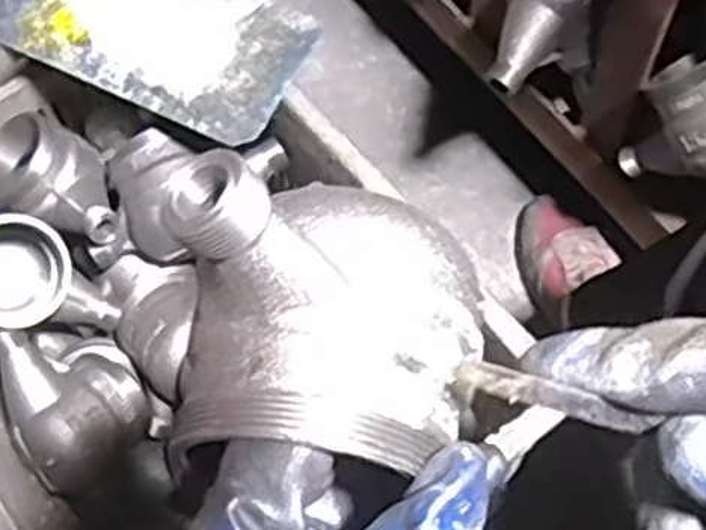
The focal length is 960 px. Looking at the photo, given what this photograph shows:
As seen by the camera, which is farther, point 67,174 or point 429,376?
point 67,174

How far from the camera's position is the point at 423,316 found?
254 millimetres

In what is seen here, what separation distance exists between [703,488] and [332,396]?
0.09 m

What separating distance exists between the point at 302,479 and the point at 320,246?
0.196 feet

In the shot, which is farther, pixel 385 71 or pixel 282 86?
pixel 385 71

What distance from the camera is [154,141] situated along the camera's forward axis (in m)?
0.71

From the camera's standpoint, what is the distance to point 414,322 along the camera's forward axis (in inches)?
9.91

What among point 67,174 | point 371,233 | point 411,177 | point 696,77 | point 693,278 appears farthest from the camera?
point 411,177

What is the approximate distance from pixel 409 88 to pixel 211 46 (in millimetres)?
349

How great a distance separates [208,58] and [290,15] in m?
0.07

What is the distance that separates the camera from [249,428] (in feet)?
0.77

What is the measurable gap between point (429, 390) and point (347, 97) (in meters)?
0.74

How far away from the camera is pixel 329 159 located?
2.151 feet

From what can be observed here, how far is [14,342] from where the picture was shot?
660mm

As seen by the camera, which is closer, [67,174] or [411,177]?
[67,174]

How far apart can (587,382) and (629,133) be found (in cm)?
53.7

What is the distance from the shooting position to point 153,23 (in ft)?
2.28

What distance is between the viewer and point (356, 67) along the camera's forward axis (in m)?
1.00

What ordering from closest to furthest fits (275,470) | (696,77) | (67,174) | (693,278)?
(275,470) < (693,278) < (696,77) < (67,174)

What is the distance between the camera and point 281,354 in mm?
243

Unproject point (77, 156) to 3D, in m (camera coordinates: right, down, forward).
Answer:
(-0.214, -0.085, 0.729)

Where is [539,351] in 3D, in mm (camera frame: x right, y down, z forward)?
(47, 22, 255)

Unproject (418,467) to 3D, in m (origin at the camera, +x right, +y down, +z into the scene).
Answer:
(0.016, 0.050, 0.239)
